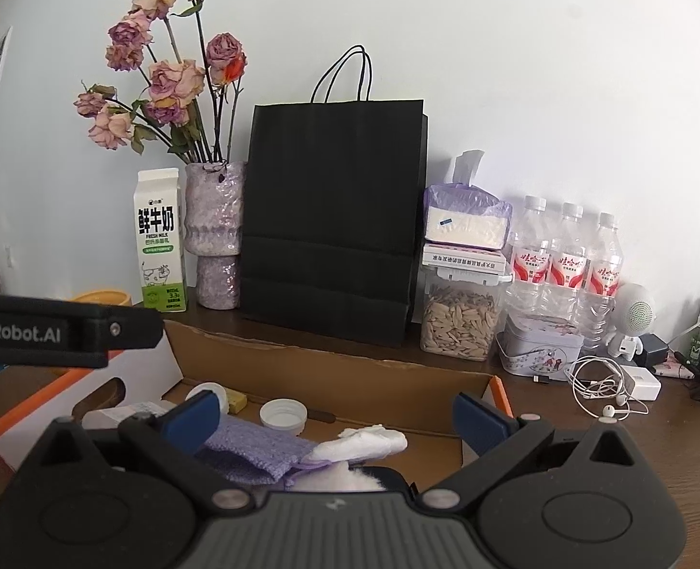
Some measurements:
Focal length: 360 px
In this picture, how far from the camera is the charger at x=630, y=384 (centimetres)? 34.7
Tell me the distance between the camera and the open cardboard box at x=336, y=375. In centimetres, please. 30.1
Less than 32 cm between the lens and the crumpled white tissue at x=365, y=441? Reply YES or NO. YES
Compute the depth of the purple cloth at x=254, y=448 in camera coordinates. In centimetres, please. 15.9
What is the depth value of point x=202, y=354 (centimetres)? 32.9
